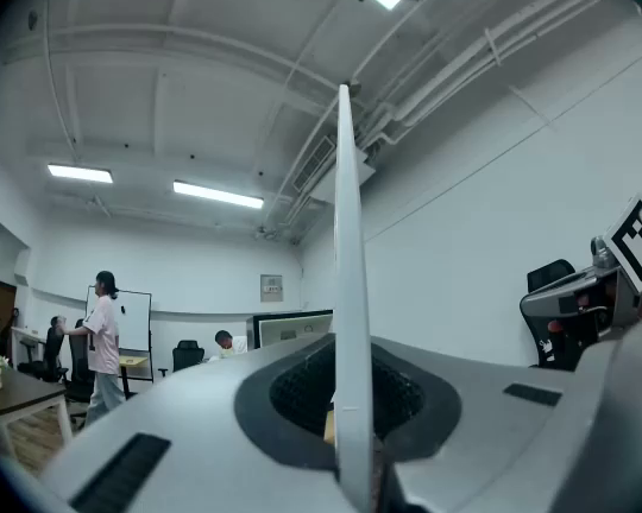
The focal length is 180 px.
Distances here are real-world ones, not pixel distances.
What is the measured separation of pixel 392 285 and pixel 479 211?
1.222 metres

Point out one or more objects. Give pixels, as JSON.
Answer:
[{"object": "shelf", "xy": [346, 242]}]

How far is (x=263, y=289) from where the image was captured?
3.487 meters

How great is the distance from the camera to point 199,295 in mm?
2829

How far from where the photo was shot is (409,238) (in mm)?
1889

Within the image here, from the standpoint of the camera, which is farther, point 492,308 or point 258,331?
point 492,308

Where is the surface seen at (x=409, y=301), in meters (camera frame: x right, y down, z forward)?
(0.951, 0.498, 1.787)

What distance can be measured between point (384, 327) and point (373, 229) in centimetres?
128.6

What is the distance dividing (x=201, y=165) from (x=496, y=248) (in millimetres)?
3726

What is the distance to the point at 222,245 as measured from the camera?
3.363 metres

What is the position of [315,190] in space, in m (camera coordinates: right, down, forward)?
(-0.085, -0.922, 2.412)

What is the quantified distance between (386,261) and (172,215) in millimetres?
3660

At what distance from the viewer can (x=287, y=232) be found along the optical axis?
3.930m

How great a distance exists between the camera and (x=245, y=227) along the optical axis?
340.2cm

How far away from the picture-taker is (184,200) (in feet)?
8.796

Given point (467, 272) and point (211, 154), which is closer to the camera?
point (467, 272)

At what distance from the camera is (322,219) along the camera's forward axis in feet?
11.459

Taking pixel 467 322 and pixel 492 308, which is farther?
pixel 467 322
